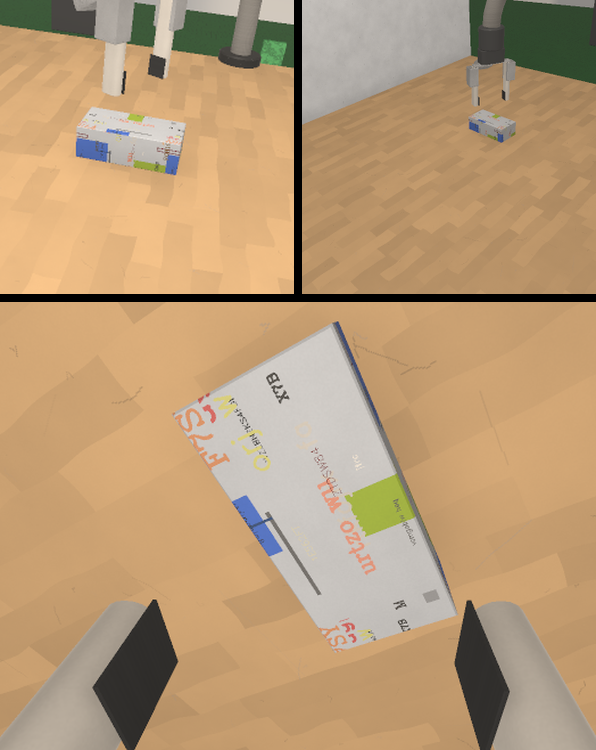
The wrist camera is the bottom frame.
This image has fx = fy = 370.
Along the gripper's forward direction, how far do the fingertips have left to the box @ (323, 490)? Roughly 53 mm.
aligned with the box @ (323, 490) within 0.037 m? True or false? true
